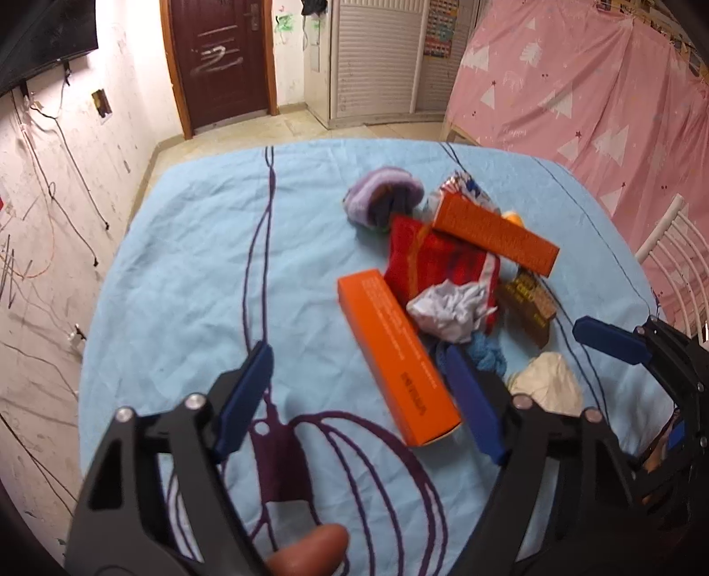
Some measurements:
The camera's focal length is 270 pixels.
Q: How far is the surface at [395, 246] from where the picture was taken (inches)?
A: About 6.5 in from the camera.
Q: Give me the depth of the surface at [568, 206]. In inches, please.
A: It's 10.2 in away.
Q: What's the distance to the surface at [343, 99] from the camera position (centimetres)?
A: Maybe 174.7 cm.
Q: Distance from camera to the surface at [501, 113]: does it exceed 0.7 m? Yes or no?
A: Yes.
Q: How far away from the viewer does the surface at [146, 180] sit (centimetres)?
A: 147.5 cm.
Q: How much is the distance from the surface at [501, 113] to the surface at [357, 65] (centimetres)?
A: 107.6 cm or so.
